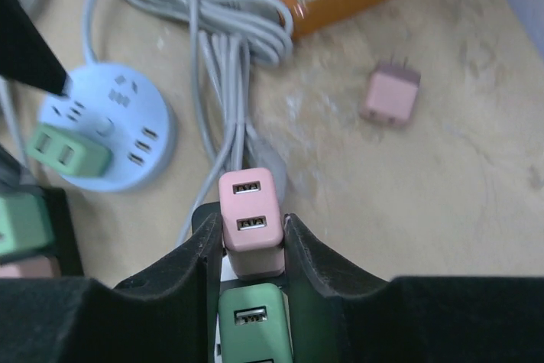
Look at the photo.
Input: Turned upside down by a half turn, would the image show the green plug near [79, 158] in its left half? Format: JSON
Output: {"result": "no"}
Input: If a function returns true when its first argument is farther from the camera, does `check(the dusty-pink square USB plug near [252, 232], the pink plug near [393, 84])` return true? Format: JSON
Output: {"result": "no"}
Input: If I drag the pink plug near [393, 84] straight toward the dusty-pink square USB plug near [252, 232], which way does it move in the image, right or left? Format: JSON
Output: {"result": "left"}
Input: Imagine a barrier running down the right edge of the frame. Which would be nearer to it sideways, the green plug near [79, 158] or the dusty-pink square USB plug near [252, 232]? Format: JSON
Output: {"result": "the dusty-pink square USB plug"}
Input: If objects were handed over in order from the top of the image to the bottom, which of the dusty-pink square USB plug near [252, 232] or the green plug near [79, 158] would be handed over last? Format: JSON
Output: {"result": "the dusty-pink square USB plug"}
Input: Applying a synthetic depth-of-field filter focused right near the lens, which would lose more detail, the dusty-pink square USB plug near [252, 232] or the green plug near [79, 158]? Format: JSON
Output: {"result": "the green plug"}
